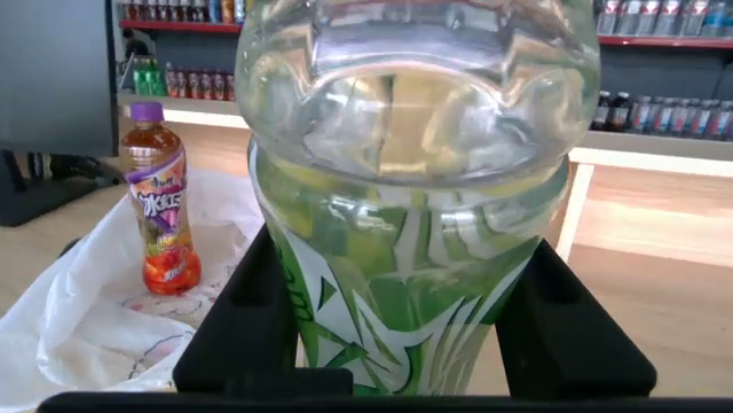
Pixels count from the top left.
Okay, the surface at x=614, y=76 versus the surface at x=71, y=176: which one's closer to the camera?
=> The surface at x=71, y=176.
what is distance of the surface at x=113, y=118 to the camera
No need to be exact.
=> Around 0.60 meters.
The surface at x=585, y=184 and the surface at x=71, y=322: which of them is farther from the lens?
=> The surface at x=585, y=184.
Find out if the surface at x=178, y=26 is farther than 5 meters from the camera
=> Nope.
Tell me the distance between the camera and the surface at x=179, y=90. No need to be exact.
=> Around 2.04 meters.
